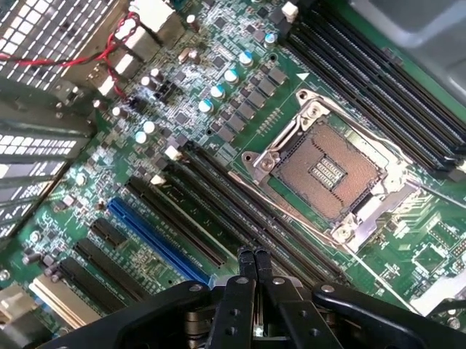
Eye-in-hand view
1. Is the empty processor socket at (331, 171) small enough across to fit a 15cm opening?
Yes
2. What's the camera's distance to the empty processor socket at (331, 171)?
197mm from the camera.
